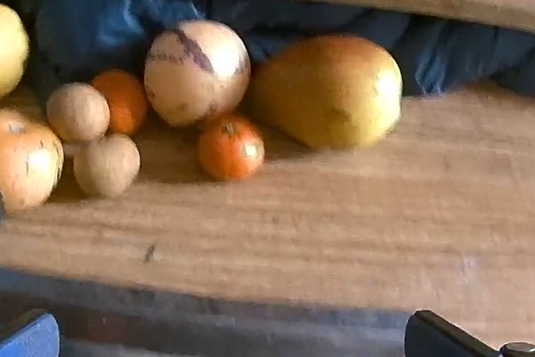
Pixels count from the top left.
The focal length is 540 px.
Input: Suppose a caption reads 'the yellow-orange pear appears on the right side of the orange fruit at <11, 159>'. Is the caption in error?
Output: no
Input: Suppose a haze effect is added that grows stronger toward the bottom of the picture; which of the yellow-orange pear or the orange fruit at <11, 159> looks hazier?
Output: the orange fruit
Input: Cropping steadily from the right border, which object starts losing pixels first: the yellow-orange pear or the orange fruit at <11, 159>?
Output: the yellow-orange pear
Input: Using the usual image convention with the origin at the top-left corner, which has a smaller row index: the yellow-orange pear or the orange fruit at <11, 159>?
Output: the yellow-orange pear
